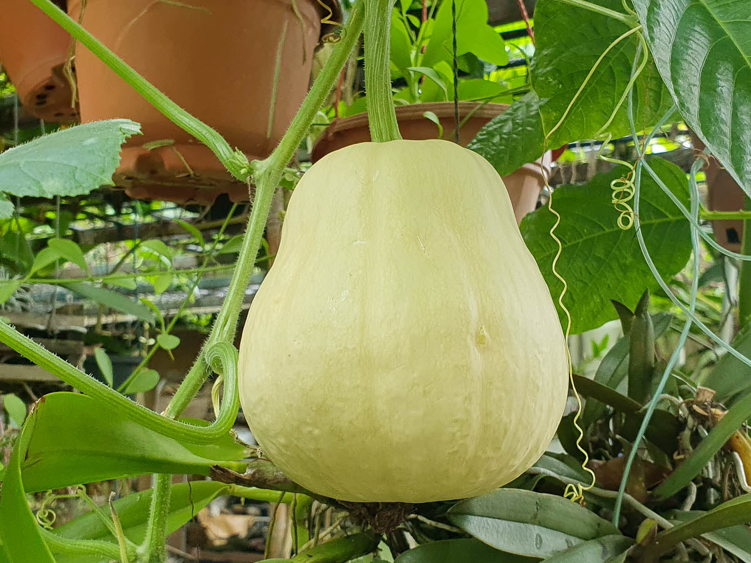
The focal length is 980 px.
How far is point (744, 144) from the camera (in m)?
0.410
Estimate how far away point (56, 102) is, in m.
0.807
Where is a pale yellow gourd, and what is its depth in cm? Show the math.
Pixel: (402, 333)
Opposite edges: (398, 140), (405, 500)
Apparent size = √((405 - 398)² + (500 - 140)²) = 360 px
Physical size ≈ 16.3 cm
Depth = focal length × physical size / apparent size = 980 × 16.3 / 360 = 44.4 cm
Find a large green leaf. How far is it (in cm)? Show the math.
Pixel: (108, 446)
Opposite edges: (30, 440), (241, 457)
Apparent size = √((241 - 30)² + (457 - 440)²) = 212 px
Physical size ≈ 10.5 cm
Depth = focal length × physical size / apparent size = 980 × 10.5 / 212 = 48.5 cm
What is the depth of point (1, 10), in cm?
75.8
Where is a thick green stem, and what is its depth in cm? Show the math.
Pixel: (261, 209)
Opposite edges: (177, 416), (354, 7)
Apparent size = √((354 - 177)² + (416 - 7)²) = 446 px
Physical size ≈ 24.9 cm
Depth = focal length × physical size / apparent size = 980 × 24.9 / 446 = 54.7 cm
